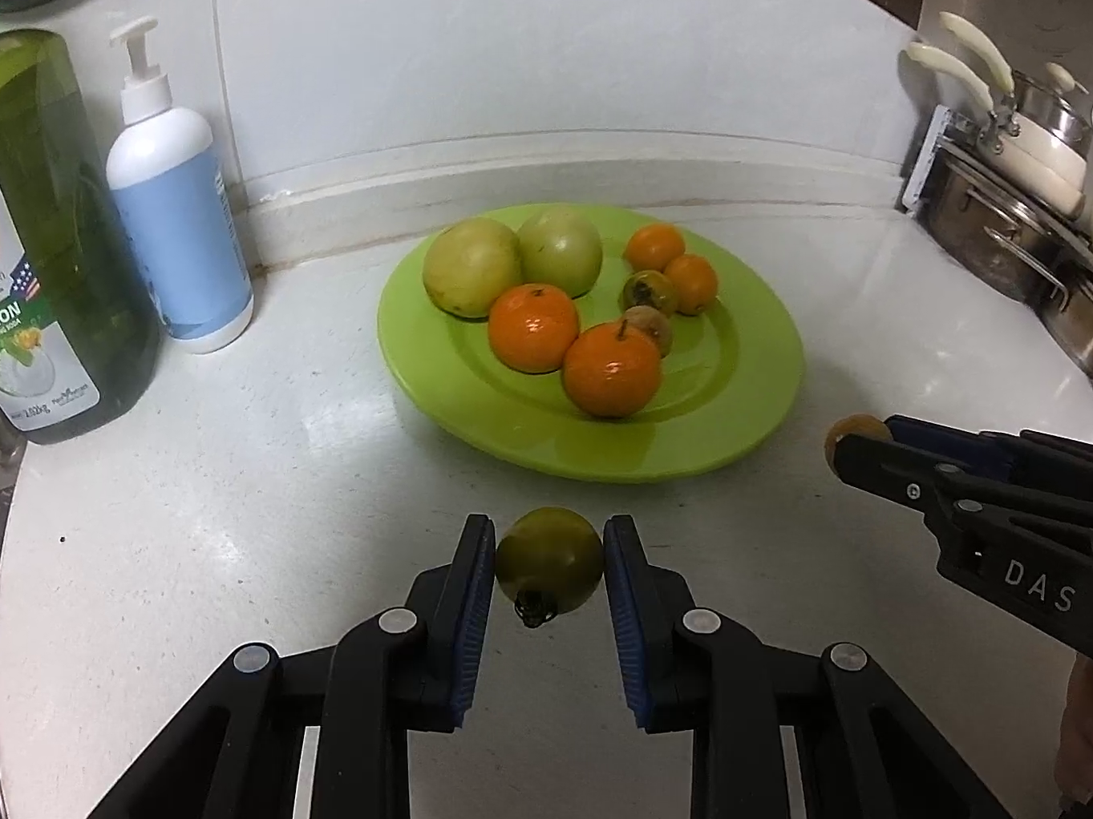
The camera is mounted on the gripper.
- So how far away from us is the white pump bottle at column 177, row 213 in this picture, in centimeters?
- approximately 17.1 centimeters
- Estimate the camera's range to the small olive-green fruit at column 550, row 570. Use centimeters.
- approximately 11.0 centimeters
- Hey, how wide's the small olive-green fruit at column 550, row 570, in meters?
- approximately 0.027 meters
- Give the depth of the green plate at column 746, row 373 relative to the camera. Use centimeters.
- approximately 23.2 centimeters
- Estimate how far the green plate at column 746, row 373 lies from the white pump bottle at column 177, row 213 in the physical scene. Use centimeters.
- approximately 29.1 centimeters
